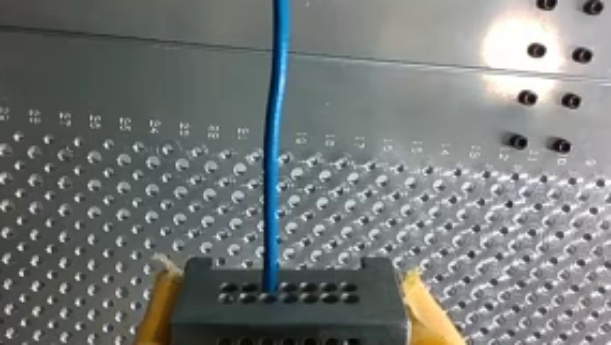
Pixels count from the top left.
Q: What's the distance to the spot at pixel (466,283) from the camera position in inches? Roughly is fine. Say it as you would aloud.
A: Nineteen inches
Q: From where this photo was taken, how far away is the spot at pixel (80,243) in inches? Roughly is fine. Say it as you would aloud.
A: Eighteen inches
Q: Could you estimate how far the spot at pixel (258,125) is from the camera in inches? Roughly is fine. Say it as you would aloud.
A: Seventeen inches
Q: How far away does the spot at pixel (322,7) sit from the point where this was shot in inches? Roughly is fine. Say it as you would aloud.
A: Seventeen inches
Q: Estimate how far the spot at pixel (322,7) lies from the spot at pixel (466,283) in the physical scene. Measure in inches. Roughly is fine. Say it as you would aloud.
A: Nine inches
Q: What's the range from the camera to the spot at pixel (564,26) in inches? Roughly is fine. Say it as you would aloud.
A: Seventeen inches
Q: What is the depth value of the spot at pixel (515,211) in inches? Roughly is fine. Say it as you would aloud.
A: Eighteen inches
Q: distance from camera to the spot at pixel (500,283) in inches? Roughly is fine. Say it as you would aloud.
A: Nineteen inches
